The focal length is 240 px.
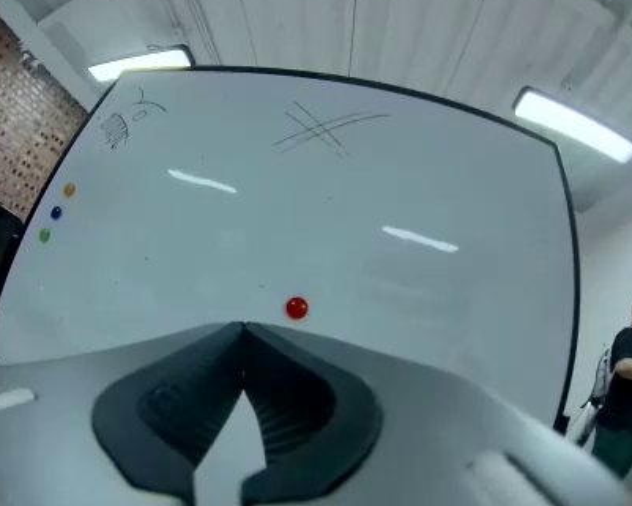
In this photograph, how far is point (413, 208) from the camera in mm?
387

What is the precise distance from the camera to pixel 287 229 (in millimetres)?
360

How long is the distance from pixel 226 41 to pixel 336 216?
2064mm

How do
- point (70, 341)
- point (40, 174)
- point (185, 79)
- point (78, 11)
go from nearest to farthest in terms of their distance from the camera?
point (70, 341) → point (185, 79) → point (78, 11) → point (40, 174)

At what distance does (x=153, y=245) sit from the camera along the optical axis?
1.091ft

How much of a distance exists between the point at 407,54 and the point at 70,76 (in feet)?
11.150

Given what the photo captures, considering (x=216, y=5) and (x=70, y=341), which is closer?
(x=70, y=341)

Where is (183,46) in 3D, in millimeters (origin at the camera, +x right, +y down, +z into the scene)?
(-832, -1400, 1058)

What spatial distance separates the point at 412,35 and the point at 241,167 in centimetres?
192.9

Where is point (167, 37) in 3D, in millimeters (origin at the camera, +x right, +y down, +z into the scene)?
(-1191, -1868, 1251)

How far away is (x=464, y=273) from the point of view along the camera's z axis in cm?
37.0

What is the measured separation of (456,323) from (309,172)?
1.066ft

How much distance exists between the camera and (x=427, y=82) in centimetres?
175.2

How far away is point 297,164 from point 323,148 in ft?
0.192

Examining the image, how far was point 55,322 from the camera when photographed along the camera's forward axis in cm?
27.9

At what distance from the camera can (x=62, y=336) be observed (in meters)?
0.276

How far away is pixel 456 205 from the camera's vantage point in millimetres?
396

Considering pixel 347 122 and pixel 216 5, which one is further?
pixel 216 5

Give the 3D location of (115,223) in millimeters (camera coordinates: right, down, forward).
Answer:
(-357, -40, 331)

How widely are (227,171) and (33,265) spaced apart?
483 millimetres

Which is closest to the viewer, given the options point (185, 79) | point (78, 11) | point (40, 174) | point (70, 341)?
point (70, 341)

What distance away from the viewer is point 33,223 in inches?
11.93

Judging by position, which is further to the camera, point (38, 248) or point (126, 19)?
point (126, 19)
